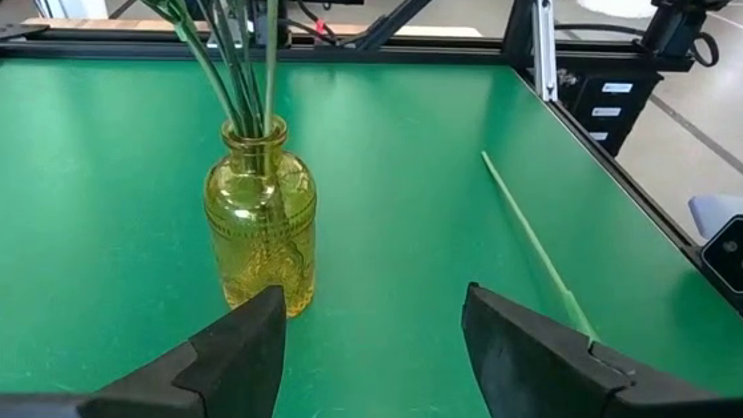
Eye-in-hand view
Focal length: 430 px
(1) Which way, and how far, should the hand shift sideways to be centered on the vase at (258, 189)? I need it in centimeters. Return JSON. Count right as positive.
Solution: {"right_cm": -5.2}
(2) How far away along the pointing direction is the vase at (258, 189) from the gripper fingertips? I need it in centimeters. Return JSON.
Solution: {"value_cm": 12.2}
